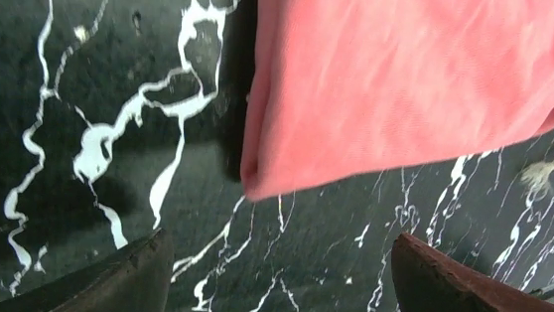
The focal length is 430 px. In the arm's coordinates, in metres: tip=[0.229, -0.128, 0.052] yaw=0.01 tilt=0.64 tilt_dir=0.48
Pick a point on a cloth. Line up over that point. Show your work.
Cloth: pixel (439, 46)
Spot straight below the gripper: (238, 192)
Error right in the image ~ 0.081 m
Error up in the image ~ 0.049 m
Image right, in the arm's axes = (cos(yaw), sin(yaw)) = (cos(0.01), sin(0.01)) = (1.000, 0.010)
Image up, in the arm's axes = (-sin(yaw), cos(yaw)) = (-0.010, 1.000)
Move = error right * image right + error up * image up = 0.081 * (1.000, 0.010) + 0.049 * (-0.010, 1.000) = (0.081, 0.050) m
Target = tip + move = (0.229, -0.128) + (0.081, 0.050) = (0.310, -0.078) m
Distance to move = sqrt(0.081**2 + 0.050**2) = 0.095 m
Lined up to begin with (within 0.02 m)? 0.095 >= 0.02, so no
